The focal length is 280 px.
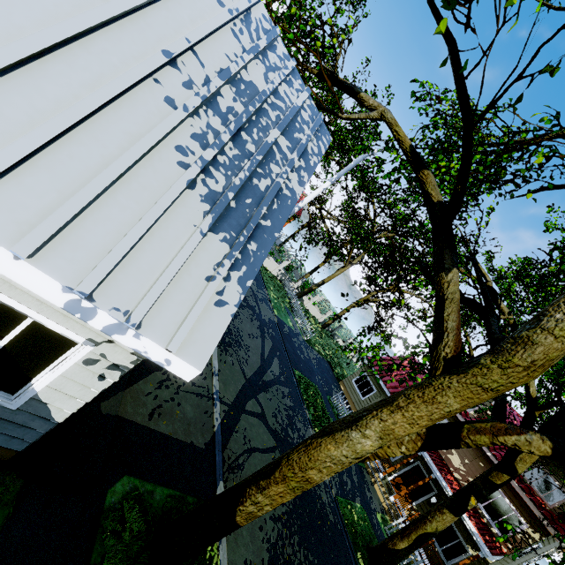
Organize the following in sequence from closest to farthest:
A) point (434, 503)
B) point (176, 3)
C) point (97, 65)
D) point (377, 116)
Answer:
point (97, 65), point (176, 3), point (377, 116), point (434, 503)

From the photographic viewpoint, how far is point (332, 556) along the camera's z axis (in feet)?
29.4

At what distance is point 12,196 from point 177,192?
128 cm

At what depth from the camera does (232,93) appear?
3.67 m

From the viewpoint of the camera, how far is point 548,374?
26.0ft

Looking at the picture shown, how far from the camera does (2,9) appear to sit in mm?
2082

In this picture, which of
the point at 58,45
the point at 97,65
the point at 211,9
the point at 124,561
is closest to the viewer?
the point at 58,45

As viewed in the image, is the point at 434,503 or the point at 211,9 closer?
the point at 211,9

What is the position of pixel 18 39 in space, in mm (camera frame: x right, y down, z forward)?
(-2002, -1841, 2139)

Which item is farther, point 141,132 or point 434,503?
point 434,503

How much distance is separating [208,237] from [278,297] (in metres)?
23.3

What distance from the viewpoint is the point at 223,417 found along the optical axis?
8.72 metres

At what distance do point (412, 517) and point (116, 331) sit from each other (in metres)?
18.7

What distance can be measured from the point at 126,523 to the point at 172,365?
3.81 meters

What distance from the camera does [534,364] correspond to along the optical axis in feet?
10.4

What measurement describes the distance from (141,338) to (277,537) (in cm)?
795

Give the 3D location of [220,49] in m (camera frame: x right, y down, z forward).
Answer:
(-0.79, -2.94, 3.57)

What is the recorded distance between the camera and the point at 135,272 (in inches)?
104

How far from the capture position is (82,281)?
230cm

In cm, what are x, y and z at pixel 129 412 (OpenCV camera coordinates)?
(-320, 272, 591)

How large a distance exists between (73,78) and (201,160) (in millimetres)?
1225

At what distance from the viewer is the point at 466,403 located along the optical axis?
3307 millimetres

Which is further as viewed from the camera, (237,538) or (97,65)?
(237,538)
